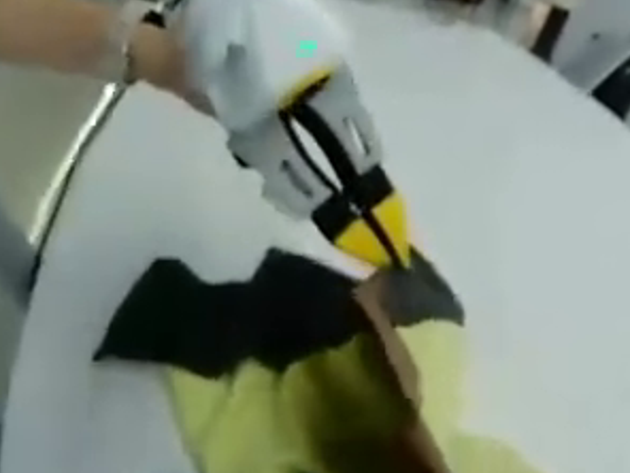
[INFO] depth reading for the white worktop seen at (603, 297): 0.415m
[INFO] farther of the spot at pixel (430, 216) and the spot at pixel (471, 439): the spot at pixel (430, 216)
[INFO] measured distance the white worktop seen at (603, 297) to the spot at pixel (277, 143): 0.387m
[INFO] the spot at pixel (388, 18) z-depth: 1.381m
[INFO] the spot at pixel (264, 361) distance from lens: 0.301m
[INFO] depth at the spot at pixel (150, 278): 0.338m
